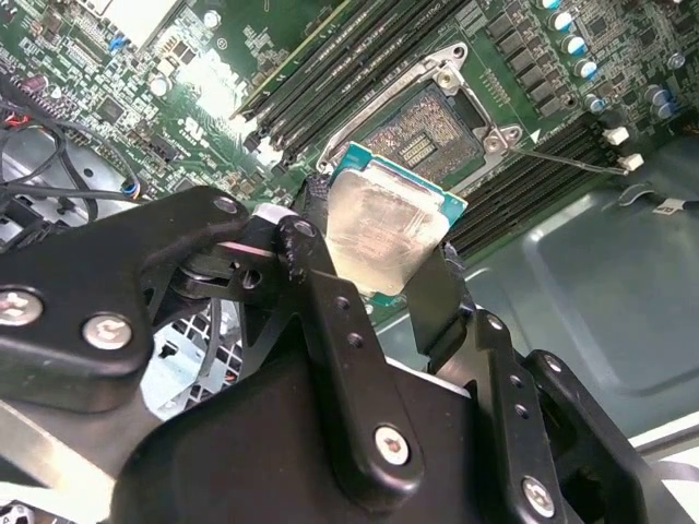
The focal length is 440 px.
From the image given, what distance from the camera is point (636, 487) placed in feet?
0.27

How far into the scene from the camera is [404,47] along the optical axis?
21.7 cm

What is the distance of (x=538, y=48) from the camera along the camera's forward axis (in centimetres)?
21.7

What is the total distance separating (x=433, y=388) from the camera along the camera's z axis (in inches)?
3.50

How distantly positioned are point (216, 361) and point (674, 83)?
1.092 ft

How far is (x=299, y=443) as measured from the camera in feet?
0.21

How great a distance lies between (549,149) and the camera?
0.25m

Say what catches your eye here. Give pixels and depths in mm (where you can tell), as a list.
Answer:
- thin wire locking lever (568, 162)
- cpu (382, 224): 145 mm

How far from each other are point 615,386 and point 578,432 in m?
0.11

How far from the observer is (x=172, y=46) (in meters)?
0.22

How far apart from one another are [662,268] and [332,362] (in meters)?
0.20

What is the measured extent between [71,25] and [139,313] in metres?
0.22

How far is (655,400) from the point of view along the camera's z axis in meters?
0.17

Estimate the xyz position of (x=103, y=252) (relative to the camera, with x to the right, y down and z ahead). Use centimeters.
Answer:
(-4.1, -0.1, 7.2)

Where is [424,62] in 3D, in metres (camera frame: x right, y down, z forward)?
(0.039, -0.100, 0.218)

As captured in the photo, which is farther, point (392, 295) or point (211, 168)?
point (211, 168)

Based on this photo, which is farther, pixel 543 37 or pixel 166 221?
pixel 543 37
